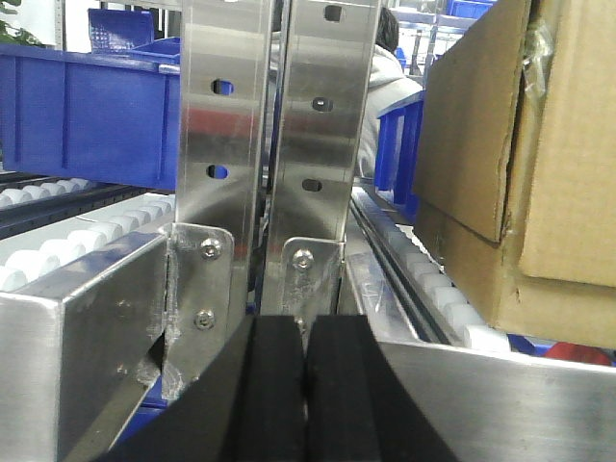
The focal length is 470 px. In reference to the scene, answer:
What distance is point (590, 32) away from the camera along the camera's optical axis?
23.1cm

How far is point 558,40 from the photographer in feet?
0.78

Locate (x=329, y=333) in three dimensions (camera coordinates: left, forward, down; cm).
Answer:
(-0.7, 9.9, 2.6)

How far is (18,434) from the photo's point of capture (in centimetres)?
16.8

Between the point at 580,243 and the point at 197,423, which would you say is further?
the point at 580,243

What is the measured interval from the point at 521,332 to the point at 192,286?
19.5 centimetres

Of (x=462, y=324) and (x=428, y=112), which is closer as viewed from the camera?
(x=462, y=324)

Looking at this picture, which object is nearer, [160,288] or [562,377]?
[562,377]

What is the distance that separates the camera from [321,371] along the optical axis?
8.7 centimetres

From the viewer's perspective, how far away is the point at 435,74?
55.5cm

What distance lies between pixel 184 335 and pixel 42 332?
149mm

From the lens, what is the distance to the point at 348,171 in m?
0.29

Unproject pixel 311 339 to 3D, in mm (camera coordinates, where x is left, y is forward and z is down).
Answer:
(-3, 98, 27)

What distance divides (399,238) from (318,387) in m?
0.48

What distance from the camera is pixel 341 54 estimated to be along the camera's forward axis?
0.27m

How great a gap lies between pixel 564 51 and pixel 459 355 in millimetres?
166

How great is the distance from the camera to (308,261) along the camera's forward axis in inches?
11.99
